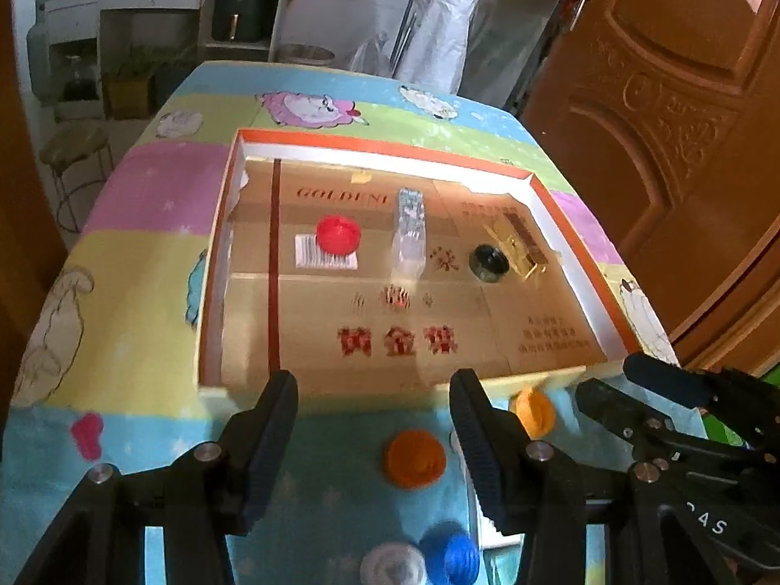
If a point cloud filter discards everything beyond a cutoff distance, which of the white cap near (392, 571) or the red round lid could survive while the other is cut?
the white cap
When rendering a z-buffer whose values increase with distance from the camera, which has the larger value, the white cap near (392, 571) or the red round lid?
the red round lid
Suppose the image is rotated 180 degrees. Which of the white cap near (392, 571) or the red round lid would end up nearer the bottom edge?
the red round lid
